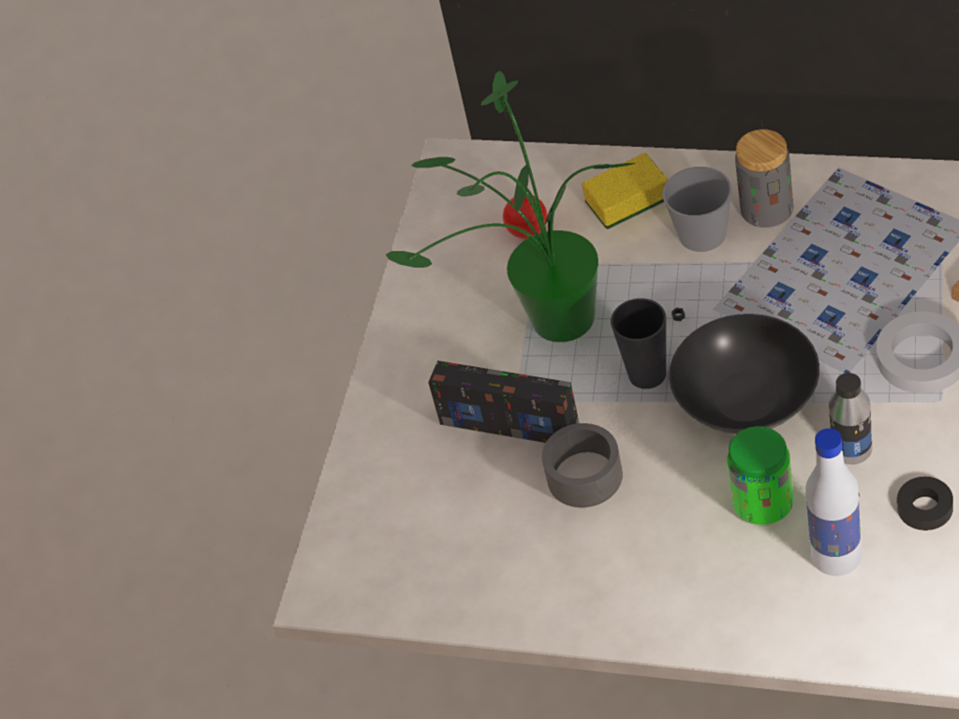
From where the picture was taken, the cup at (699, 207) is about 10.1 ft away.
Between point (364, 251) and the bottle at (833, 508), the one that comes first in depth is the bottle at (833, 508).
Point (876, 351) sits 9.5 ft from the camera.
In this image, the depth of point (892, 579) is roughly 8.8 ft.
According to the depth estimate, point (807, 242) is 10.0 ft from the camera.
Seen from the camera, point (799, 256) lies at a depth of 9.9 ft.
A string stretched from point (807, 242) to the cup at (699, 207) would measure 0.5 ft.
